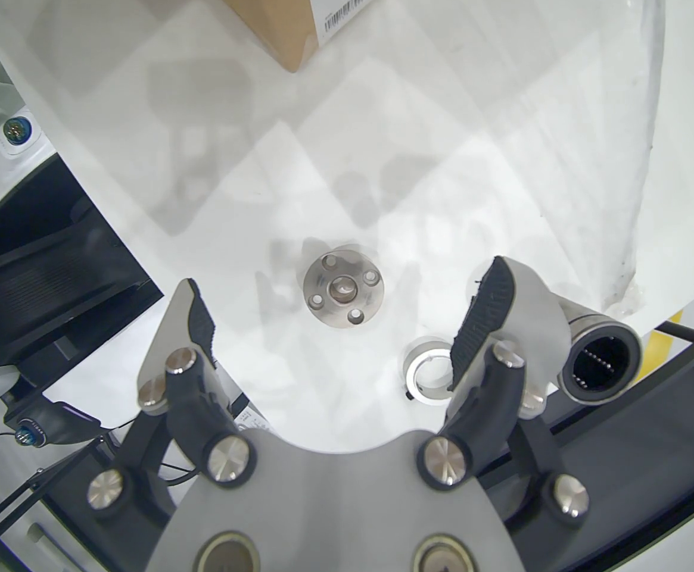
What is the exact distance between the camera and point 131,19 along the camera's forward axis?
18.0 cm

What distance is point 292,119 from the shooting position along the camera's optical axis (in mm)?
194

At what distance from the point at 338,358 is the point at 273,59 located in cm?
22.9

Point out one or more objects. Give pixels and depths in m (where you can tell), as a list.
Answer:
- shiny silver ring collar [411,367]
- polished steel cylindrical bearing [600,355]: 0.172 m

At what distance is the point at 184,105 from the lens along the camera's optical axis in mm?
195

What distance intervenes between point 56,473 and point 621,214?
1607 millimetres

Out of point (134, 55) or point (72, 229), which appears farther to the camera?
point (72, 229)

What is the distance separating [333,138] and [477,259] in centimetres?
13.9

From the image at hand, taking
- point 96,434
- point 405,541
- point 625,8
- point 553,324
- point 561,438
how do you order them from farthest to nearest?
point 96,434 > point 561,438 > point 625,8 > point 553,324 > point 405,541

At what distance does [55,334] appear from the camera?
0.509 meters

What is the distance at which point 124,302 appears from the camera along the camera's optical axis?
0.558 metres

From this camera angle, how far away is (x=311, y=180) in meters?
0.204

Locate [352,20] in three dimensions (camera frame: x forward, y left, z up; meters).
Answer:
(0.175, -0.003, 0.182)

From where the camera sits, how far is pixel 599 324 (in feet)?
0.483

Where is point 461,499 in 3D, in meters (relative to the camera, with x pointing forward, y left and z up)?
(0.055, -0.022, -0.041)

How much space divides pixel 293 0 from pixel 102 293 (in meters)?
0.630

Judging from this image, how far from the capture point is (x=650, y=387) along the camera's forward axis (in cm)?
44.6

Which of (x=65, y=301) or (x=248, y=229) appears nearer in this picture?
(x=248, y=229)
